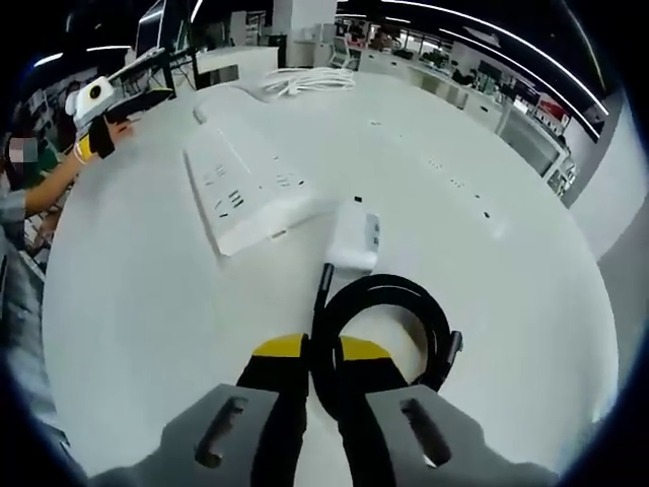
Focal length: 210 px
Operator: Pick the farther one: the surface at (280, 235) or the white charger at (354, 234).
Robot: The surface at (280, 235)
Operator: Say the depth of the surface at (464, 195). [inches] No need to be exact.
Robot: 9 inches
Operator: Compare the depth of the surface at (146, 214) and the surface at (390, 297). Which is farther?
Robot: The surface at (146, 214)
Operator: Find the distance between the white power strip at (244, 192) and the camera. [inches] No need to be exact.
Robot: 6 inches
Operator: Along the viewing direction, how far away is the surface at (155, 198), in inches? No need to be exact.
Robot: 7 inches
